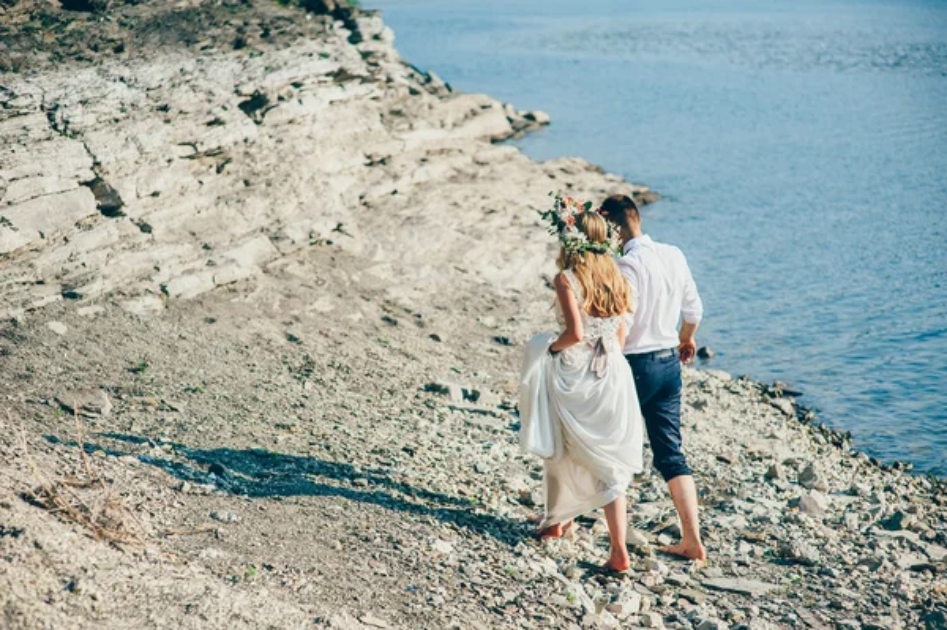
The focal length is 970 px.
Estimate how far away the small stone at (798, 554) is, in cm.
788.3
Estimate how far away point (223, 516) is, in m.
6.88
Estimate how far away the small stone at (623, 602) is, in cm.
657.4
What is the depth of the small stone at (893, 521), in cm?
894.5
